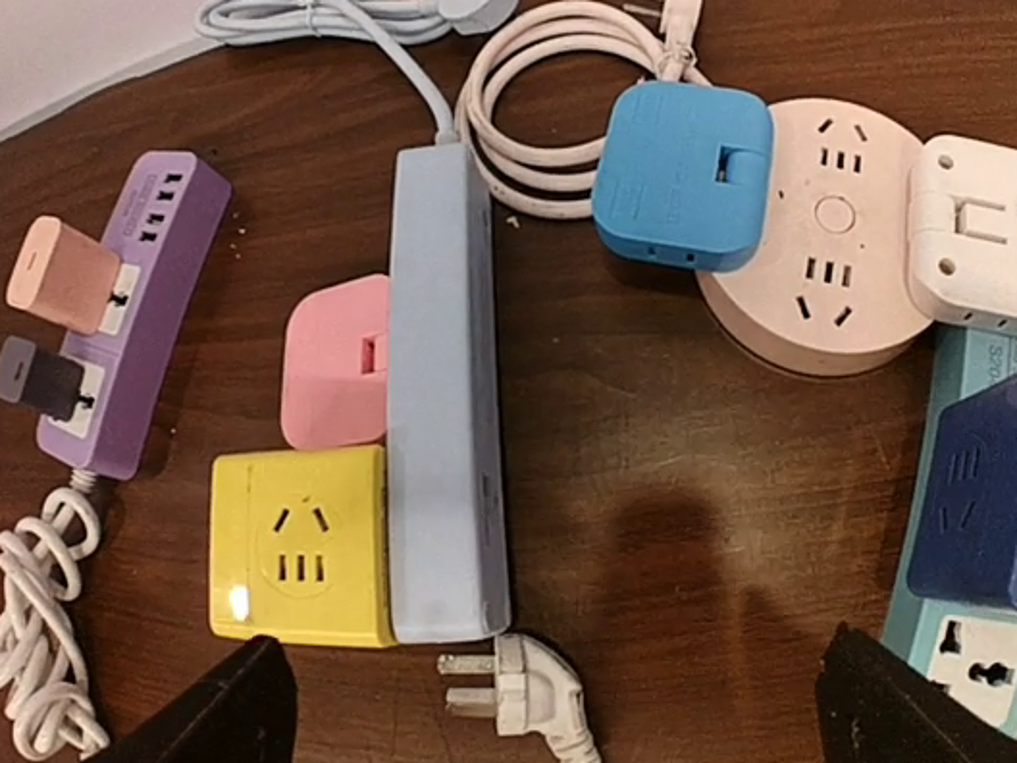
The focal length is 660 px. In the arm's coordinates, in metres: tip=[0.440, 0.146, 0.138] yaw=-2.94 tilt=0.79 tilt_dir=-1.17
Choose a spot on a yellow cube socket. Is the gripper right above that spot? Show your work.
Yellow cube socket: pixel (299, 521)
Spot straight below the gripper: (630, 618)
Error right in the picture ≈ -0.089 m
Error up in the picture ≈ 0.031 m
Picture right, in the arm's axes = (cos(yaw), sin(yaw)) = (cos(-2.94), sin(-2.94)) = (-0.980, -0.200)
Picture up, in the arm's axes = (-sin(yaw), cos(yaw)) = (0.200, -0.980)
Move = error right × picture right + error up × picture up = -0.089 × (-0.980, -0.200) + 0.031 × (0.200, -0.980) = (0.093, -0.013) m
Target = tip + move = (0.440, 0.146) + (0.093, -0.013) = (0.533, 0.133) m
Length of the move = √(0.093² + (-0.013)²) = 0.094 m
Lined up (within 0.02 m)? 0.094 ≥ 0.02, so no
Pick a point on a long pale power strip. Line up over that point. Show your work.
Long pale power strip: pixel (981, 654)
Spot straight below the gripper: (630, 618)
Error right in the picture ≈ 0.114 m
Error up in the picture ≈ -0.021 m
Picture right, in the arm's axes = (cos(yaw), sin(yaw)) = (cos(-2.94), sin(-2.94)) = (-0.980, -0.200)
Picture up, in the arm's axes = (-sin(yaw), cos(yaw)) = (0.200, -0.980)
Move = error right × picture right + error up × picture up = 0.114 × (-0.980, -0.200) + (-0.021) × (0.200, -0.980) = (-0.116, -0.002) m
Target = tip + move = (0.440, 0.146) + (-0.116, -0.002) = (0.324, 0.144) m
Length of the move = √((-0.116)² + (-0.002)²) = 0.116 m
Already lined up (within 0.02 m)? 0.116 ≥ 0.02, so no
